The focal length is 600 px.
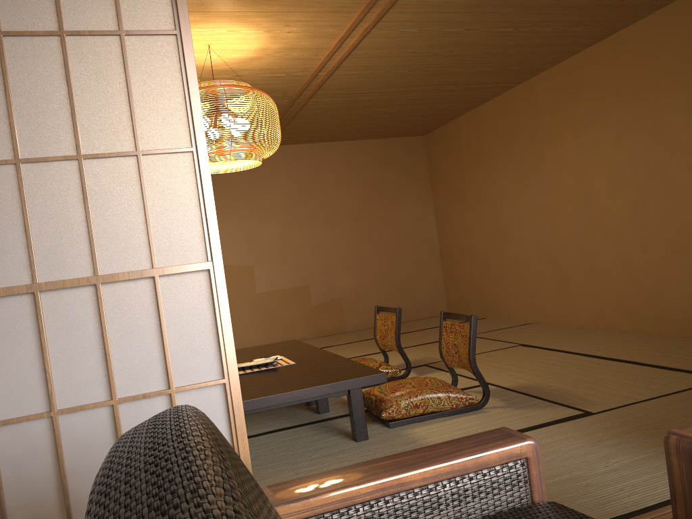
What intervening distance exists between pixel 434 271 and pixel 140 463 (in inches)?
304

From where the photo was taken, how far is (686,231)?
4527mm

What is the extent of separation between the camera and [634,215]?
4972 mm

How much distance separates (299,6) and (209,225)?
8.38 ft

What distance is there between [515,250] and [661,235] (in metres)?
1.99

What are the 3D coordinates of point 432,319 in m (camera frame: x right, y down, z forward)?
(1.14, 0.64, 7.95)

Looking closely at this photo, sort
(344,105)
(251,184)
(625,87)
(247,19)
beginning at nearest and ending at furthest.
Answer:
(247,19) → (625,87) → (344,105) → (251,184)

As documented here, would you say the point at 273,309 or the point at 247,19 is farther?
the point at 273,309

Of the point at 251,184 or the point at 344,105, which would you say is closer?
the point at 344,105

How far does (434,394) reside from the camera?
3.39 m

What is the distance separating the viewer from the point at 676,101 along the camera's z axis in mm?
4458

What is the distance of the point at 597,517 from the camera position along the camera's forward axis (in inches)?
78.8

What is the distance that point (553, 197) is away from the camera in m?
5.90

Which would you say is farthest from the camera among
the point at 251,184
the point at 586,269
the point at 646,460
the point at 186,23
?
the point at 251,184

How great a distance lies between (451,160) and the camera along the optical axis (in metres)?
7.67

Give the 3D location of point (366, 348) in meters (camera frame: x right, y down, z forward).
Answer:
(0.22, 0.81, 6.30)

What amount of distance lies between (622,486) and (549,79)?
4.49m

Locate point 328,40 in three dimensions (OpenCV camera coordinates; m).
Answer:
(-0.13, -1.62, 4.20)

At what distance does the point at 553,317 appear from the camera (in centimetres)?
615

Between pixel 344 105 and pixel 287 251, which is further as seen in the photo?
pixel 287 251

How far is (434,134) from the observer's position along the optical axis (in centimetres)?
799

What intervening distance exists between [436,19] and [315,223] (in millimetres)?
3967

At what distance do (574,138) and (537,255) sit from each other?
1288mm
